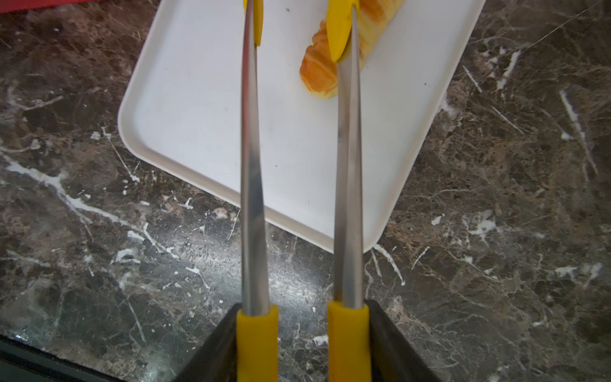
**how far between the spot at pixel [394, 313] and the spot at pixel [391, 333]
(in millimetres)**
Roughly 172 mm

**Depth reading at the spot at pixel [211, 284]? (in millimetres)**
Roughly 218 mm

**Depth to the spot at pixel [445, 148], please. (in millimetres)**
Roughly 210 mm

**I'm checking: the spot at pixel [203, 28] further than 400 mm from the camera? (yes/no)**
No

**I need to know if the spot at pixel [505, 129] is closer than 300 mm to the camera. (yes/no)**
Yes

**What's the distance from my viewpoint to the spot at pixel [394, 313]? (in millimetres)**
Roughly 216 mm

